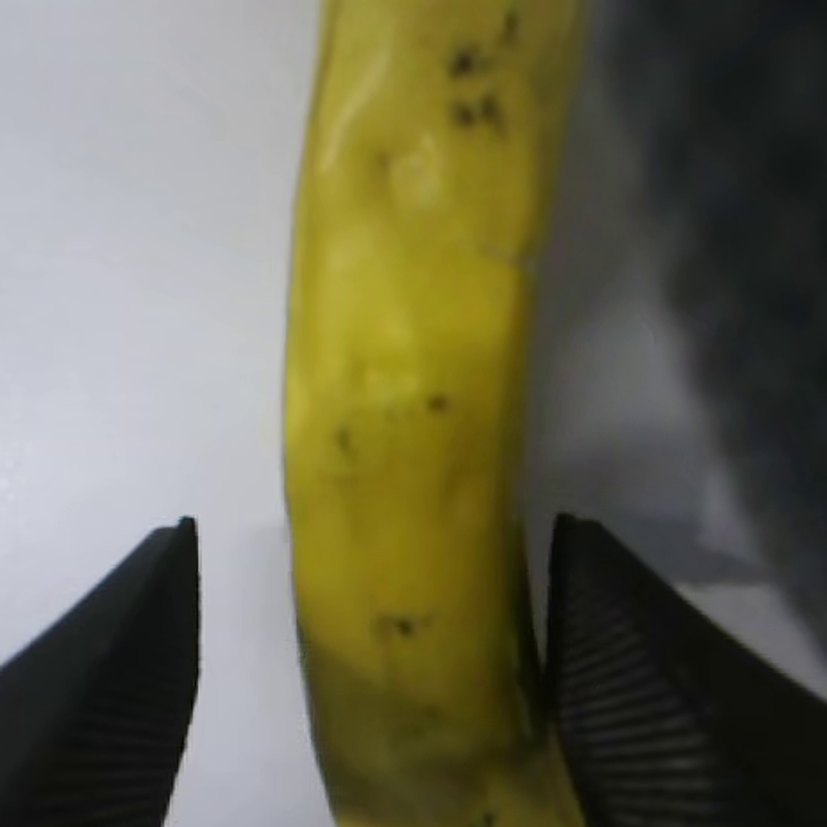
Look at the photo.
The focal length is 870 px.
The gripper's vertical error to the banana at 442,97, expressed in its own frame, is 6.4 cm up.
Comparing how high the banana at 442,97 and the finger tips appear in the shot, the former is higher.
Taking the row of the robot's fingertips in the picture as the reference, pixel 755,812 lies below it.
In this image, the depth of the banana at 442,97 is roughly 9.0 cm.
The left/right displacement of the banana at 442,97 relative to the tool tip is 0.8 cm to the right.
